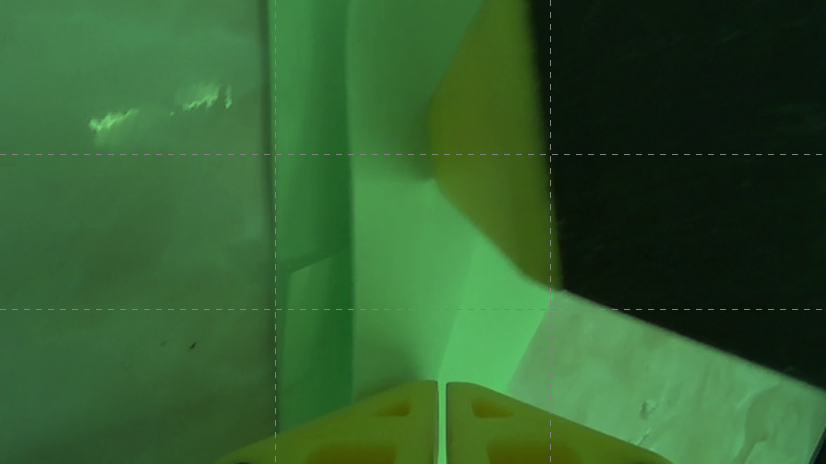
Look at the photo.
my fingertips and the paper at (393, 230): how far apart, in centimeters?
3.3

